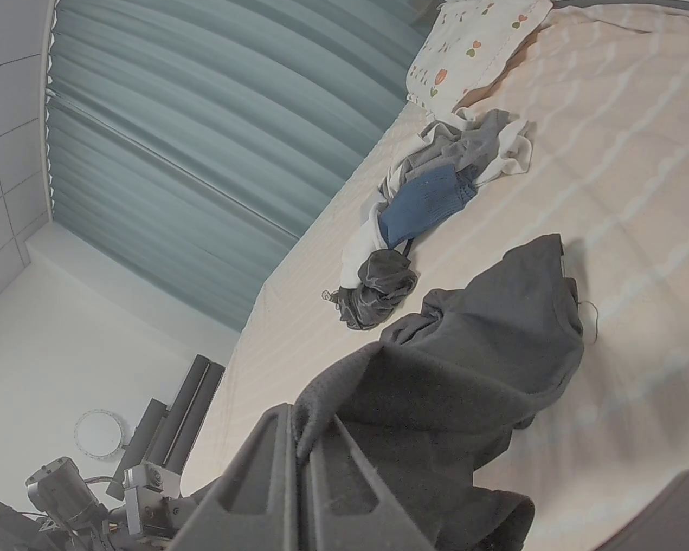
nearer the camera? pixel (137,107) or pixel (506,134)
A) pixel (137,107)
B) pixel (506,134)
B)

How much more distant than pixel (37,170) is pixel (43,247)?
A) 0.2 m
B) 0.4 m
B)

closer to camera: pixel (374,239) or pixel (82,108)?
A) pixel (374,239)
B) pixel (82,108)
A)

What's the as-the-crow-flies distance from pixel (82,108) to pixel (37,170)?
A) 0.7 m
B) 2.1 m
C) 1.0 m
D) 1.5 m
C)

How far into the scene is pixel (225,178), counting from the camera?
A) 0.9 m
B) 1.8 m
C) 3.8 m
B)

